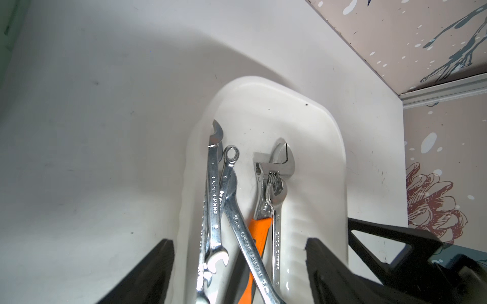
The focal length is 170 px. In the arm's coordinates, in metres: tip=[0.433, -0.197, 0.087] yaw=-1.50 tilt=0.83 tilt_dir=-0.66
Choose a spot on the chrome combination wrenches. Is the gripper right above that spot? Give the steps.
Chrome combination wrenches: at (214, 200)
Where the gripper would land: (197, 219)
Offset right in the picture ~ 0.017 m
Offset up in the picture ~ 0.013 m
Picture right, in the arm's axes = (cos(yaw), sin(yaw)) = (cos(-1.50), sin(-1.50)) = (0.071, -0.997)
Picture up, in the arm's axes = (-sin(yaw), cos(yaw)) = (0.997, 0.071)
Move = offset right * picture right + offset up * picture up = 0.017 * (0.071, -0.997) + 0.013 * (0.997, 0.071) = (0.014, -0.016) m
Goal = tip + move = (0.433, -0.197) + (0.014, -0.016) = (0.447, -0.213) m
Length of the move = sqrt(0.014**2 + (-0.016)**2) = 0.021 m
Lined up (within 0.02 m)? 0.021 >= 0.02, so no
